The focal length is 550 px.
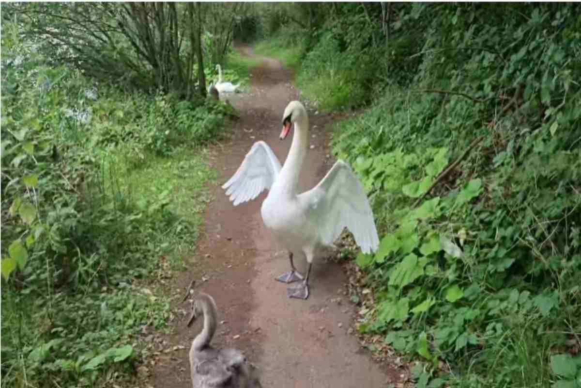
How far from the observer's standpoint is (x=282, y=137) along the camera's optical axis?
14.3ft

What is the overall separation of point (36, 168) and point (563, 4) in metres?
4.18

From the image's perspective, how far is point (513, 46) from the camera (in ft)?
15.9

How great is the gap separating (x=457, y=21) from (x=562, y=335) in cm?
363

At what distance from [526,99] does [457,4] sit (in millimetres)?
1933

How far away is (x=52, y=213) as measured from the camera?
408 centimetres

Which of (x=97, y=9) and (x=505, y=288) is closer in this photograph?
(x=505, y=288)

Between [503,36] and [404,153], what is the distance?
1408mm

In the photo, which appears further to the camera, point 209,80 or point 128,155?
point 209,80

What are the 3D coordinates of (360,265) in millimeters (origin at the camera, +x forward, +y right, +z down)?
(4500, 568, 580)

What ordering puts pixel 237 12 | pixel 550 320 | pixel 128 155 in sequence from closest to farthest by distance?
pixel 550 320, pixel 128 155, pixel 237 12

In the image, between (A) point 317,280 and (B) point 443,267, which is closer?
(B) point 443,267

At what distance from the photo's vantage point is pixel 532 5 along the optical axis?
483cm

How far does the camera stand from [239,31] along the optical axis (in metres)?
20.1

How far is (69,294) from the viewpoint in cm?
411

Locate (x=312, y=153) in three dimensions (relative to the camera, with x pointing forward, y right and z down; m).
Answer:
(7.53, 0.29, -0.56)

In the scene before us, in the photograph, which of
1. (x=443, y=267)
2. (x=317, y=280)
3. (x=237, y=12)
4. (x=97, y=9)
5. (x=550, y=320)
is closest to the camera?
(x=550, y=320)

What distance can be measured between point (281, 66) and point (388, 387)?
523 inches

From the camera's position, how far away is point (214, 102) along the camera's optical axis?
9180 millimetres

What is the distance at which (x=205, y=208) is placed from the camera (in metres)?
5.94

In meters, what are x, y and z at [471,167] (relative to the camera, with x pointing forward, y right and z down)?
(4.57, 1.49, -0.22)

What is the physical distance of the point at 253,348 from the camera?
3840 millimetres

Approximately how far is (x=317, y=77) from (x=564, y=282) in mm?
8592
